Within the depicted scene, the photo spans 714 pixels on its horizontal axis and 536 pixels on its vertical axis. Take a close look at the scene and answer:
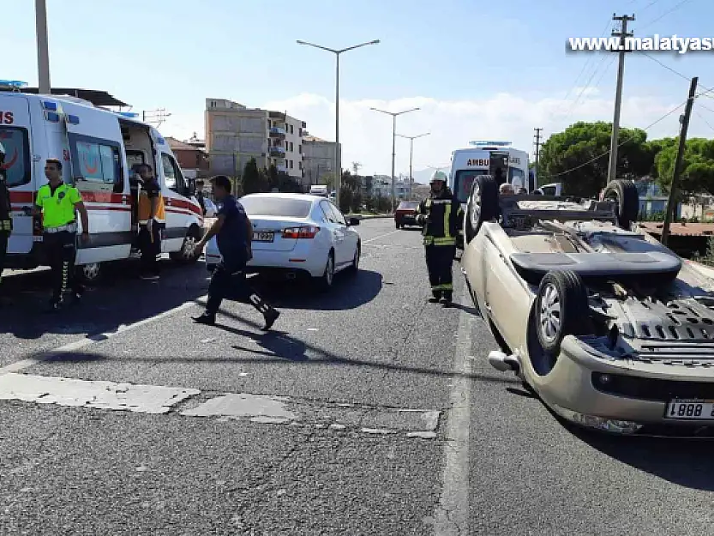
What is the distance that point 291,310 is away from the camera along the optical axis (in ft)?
28.1

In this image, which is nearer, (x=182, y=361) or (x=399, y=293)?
(x=182, y=361)

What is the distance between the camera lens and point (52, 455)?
3813 mm

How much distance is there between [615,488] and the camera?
367 centimetres

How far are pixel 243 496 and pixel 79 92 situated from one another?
2499cm

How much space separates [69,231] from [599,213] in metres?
6.02

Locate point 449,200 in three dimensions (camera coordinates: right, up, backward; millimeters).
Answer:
(1246, 910, -9289)

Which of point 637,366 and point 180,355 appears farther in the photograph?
point 180,355

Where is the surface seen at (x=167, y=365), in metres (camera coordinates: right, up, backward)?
(-1.55, -0.80, -5.71)

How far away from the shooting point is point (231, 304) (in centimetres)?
881

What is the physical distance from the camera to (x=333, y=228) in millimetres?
10264

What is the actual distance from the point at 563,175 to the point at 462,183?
1523 inches

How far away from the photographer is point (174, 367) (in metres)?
5.66

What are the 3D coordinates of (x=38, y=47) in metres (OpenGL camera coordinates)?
(-5.93, 4.10, -13.07)

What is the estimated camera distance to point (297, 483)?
11.7 feet

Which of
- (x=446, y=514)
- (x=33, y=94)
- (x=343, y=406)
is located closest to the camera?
(x=446, y=514)

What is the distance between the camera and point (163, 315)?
7.94 m

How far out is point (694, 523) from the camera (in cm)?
329

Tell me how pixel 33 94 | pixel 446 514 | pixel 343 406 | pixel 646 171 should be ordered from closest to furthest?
pixel 446 514
pixel 343 406
pixel 33 94
pixel 646 171

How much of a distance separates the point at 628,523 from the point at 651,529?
0.33 ft

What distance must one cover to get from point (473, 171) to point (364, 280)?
259 inches

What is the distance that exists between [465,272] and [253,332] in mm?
2548
